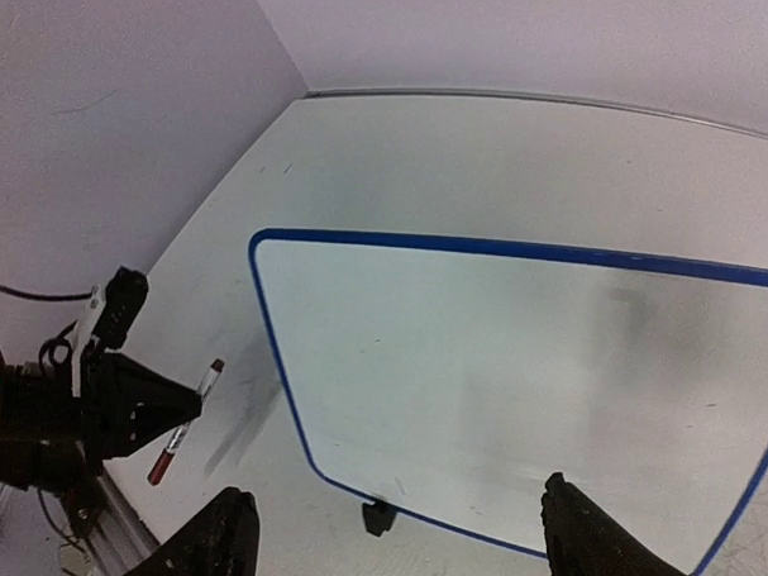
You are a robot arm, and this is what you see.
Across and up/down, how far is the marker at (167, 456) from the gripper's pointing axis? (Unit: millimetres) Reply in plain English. The sideways and vertical offset from the gripper's axis to the marker at (167, 456) is 204 mm to the left and 189 mm down.
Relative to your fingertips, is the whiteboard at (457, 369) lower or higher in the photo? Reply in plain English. In the photo, the whiteboard at (457, 369) appears higher than the fingertips.
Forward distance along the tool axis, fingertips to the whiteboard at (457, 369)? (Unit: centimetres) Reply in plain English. The axial distance from the jaws to the whiteboard at (457, 369) is 11.5 cm.
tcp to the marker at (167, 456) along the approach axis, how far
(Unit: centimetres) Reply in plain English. The marker at (167, 456) lies ahead of the gripper tips, along the gripper axis, by 17.2 cm.
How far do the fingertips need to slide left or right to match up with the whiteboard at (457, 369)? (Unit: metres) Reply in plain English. To line the gripper up with the whiteboard at (457, 369), it needs to move 0.029 m to the right.
